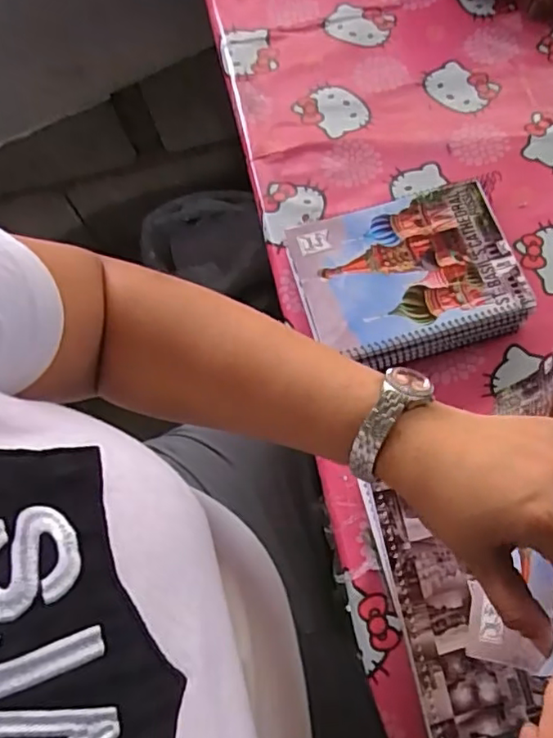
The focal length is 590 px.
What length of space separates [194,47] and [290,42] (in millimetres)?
308

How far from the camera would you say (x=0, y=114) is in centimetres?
102.4

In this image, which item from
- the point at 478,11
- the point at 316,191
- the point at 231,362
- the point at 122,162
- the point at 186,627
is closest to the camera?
the point at 186,627

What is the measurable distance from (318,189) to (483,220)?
0.616 ft

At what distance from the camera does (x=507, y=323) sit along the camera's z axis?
51.0 cm

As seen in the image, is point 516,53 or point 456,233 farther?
point 516,53

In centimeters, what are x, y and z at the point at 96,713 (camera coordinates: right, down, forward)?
(-5.9, 12.0, 21.9)

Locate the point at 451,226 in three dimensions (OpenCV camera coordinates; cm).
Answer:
(17.3, -14.0, 54.9)

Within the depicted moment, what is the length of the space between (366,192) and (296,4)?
30.2cm

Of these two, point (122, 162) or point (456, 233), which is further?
point (122, 162)

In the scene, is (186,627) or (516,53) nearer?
(186,627)

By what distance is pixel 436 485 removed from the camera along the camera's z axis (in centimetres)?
28.0

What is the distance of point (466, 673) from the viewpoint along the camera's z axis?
38.4 centimetres

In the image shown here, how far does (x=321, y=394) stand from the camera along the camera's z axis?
1.026 ft

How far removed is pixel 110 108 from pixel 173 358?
0.89m

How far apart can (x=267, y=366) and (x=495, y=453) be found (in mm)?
130

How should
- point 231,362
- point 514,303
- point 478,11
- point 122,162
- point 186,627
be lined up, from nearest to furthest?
point 186,627 → point 231,362 → point 514,303 → point 478,11 → point 122,162

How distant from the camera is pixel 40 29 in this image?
95.8 centimetres

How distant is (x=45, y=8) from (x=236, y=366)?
0.87 m

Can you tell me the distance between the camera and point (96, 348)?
0.36m

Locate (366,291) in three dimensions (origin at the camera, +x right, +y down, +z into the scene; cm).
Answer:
(8.8, -7.2, 53.4)

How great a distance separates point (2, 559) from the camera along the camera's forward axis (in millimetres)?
217

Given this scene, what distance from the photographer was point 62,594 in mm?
227
